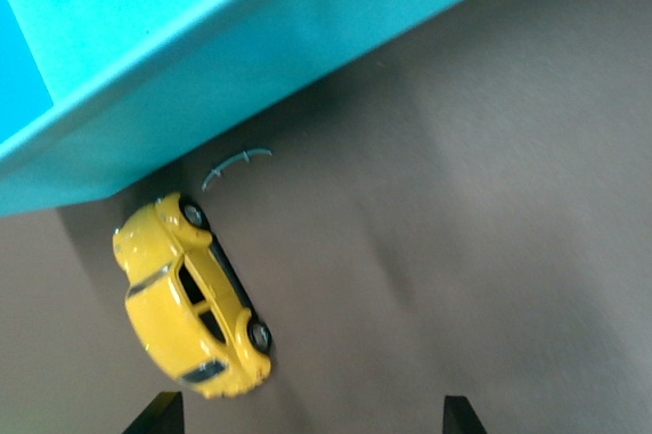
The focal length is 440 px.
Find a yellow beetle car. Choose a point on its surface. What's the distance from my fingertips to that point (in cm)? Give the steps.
Where the fingertips would meet: pixel (314, 420), depth ≈ 16.4 cm
Yellow beetle car: pixel (190, 310), depth ≈ 20.1 cm
Forward = object depth - fingertip depth = 20.1 - 16.4 = 3.7 cm
Right of the fingertips ≈ -5.9 cm
Down from the fingertips ≈ -3.6 cm
Total distance = sqrt(forward^2 + right^2 + down^2) = sqrt(3.7^2 + (-5.9)^2 + (-3.6)^2) = 7.8 cm
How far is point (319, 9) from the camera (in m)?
0.120
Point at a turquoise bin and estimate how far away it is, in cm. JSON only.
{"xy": [106, 74], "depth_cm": 10.5}
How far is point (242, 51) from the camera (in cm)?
12.5
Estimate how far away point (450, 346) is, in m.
0.201
